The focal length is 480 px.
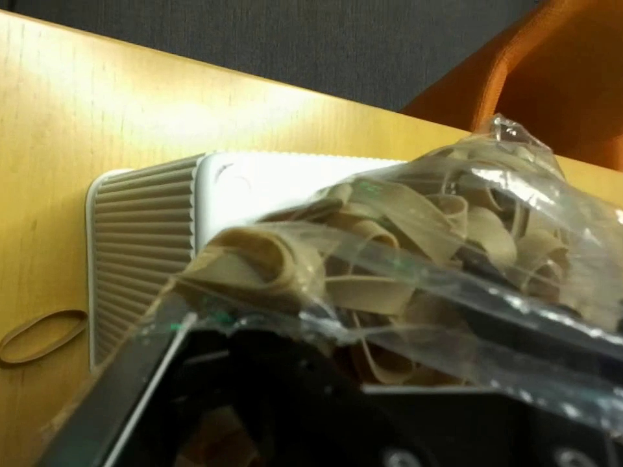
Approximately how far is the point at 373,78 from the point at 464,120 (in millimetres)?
815

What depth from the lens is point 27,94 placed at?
0.988 ft

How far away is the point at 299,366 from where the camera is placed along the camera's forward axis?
9.7 centimetres

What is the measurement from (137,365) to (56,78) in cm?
28.2

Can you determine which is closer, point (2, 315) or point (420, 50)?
point (2, 315)

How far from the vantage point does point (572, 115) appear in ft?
3.740

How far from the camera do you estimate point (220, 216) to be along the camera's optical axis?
0.208m

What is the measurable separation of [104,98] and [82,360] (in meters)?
0.183

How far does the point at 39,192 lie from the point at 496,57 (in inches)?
32.63

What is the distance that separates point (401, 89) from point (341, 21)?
0.325m

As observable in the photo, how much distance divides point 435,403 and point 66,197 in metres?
0.294

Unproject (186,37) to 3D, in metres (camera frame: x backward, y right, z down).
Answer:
(-1.202, -0.320, -0.500)

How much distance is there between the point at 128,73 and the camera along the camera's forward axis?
34.1cm

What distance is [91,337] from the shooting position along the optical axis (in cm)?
31.9

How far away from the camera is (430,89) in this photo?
3.531 feet

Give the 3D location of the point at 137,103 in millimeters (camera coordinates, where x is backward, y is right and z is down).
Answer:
(-344, -128, -96)

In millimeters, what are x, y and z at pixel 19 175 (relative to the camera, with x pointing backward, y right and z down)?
(-297, -187, -37)

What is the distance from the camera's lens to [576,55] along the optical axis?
962mm

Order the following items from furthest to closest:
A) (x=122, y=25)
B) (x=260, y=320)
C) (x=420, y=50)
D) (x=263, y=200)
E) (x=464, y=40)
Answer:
(x=464, y=40), (x=420, y=50), (x=122, y=25), (x=263, y=200), (x=260, y=320)

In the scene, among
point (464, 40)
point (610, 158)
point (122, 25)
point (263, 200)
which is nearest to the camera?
point (263, 200)

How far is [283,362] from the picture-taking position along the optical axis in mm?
98

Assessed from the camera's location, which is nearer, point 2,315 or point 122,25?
point 2,315

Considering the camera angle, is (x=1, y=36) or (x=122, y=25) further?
(x=122, y=25)
